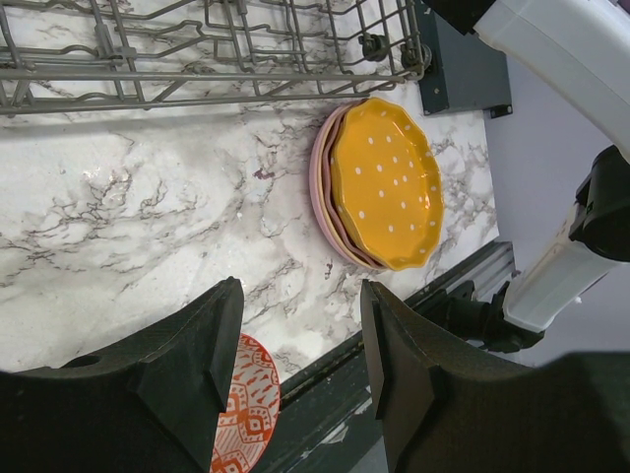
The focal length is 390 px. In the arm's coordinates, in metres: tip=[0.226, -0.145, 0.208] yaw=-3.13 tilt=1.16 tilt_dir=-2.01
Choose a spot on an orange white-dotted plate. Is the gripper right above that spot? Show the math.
Orange white-dotted plate: pixel (384, 167)
Where the gripper would land: (125, 284)
Offset right in the image ≈ 0.262 m
Offset up in the image ≈ 0.133 m
Image right, in the arm's axes = (cos(yaw), sin(yaw)) = (cos(-3.13), sin(-3.13)) = (-1.000, -0.012)
Image up, in the arm's axes = (-sin(yaw), cos(yaw)) = (0.012, -1.000)
Move = offset right · image right + offset up · image up = 0.262 · (-1.000, -0.012) + 0.133 · (0.012, -1.000) = (-0.260, -0.136) m
Goal = tip + move = (0.226, -0.145) + (-0.260, -0.136) = (-0.034, -0.281) m
Distance to move = √((-0.260)² + (-0.136)²) = 0.293 m
Lined up (within 0.02 m)? 0.293 ≥ 0.02, so no
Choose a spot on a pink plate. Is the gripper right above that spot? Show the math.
Pink plate: pixel (246, 428)
Where the gripper would land: (125, 284)
Offset right in the image ≈ 0.089 m
Offset up in the image ≈ -0.118 m
Image right, in the arm's axes = (cos(yaw), sin(yaw)) = (cos(-3.13), sin(-3.13)) = (-1.000, -0.012)
Image up, in the arm's axes = (-sin(yaw), cos(yaw)) = (0.012, -1.000)
Move = offset right · image right + offset up · image up = 0.089 · (-1.000, -0.012) + (-0.118) · (0.012, -1.000) = (-0.090, 0.117) m
Goal = tip + move = (0.226, -0.145) + (-0.090, 0.117) = (0.136, -0.028) m
Distance to move = √((-0.090)² + 0.117²) = 0.148 m
Lined up (within 0.02 m)? 0.148 ≥ 0.02, so no
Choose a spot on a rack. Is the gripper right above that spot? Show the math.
Rack: pixel (73, 54)
Where the gripper would land: (125, 284)
Offset right in the image ≈ -0.044 m
Offset up in the image ≈ 0.161 m
Image right, in the arm's axes = (cos(yaw), sin(yaw)) = (cos(-3.13), sin(-3.13)) = (-1.000, -0.012)
Image up, in the arm's axes = (-sin(yaw), cos(yaw)) = (0.012, -1.000)
Move = offset right · image right + offset up · image up = -0.044 · (-1.000, -0.012) + 0.161 · (0.012, -1.000) = (0.046, -0.160) m
Goal = tip + move = (0.226, -0.145) + (0.046, -0.160) = (0.272, -0.305) m
Distance to move = √(0.046² + (-0.160)²) = 0.166 m
Lined up (within 0.02 m)? 0.166 ≥ 0.02, so no
